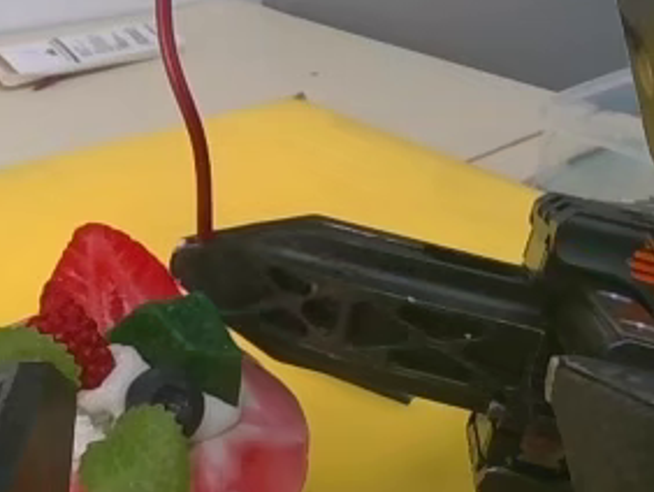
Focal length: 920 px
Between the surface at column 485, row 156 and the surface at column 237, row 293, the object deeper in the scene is the surface at column 485, row 156.
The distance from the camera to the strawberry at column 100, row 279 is 18 centimeters.
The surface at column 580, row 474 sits 9 centimeters from the camera.
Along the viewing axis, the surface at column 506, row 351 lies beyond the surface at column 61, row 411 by 9 centimeters.
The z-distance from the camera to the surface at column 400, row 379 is 18 centimeters.
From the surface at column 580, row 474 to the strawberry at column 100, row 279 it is 11 centimeters.
